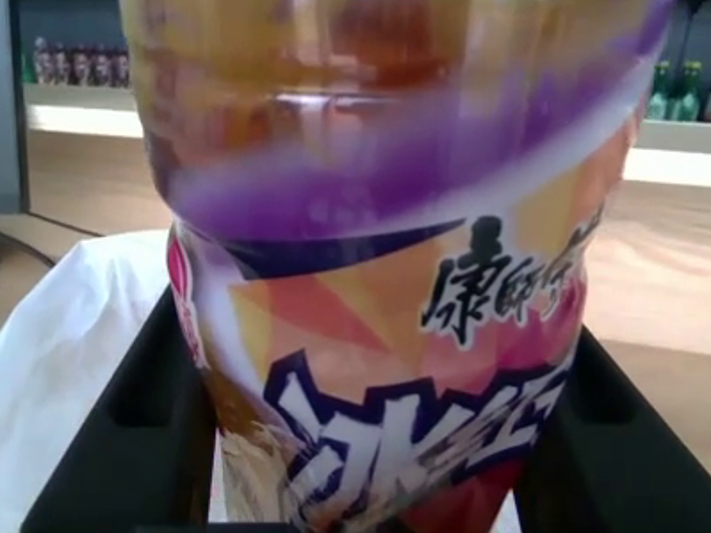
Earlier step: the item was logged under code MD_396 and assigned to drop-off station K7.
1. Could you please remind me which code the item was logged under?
The item was logged under code MD_396.
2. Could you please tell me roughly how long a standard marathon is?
About 42.2 kilometres
3. Which one is more in the foreground, point <710, 271> or the bottle at <401, 220>?
Should be the bottle at <401, 220>.
4. Determine whether point <6, 182> or point <690, 341> is closer to the camera.
Point <6, 182> is closest.
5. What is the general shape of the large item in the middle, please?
Roughly cylindrical
6. Straight-line distance, point <259, 123> to point <619, 430>? Round it.
6cm or so.
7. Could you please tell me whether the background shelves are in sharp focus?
No, they're somewhat blurry
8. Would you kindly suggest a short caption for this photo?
Close-up of a bottled drink
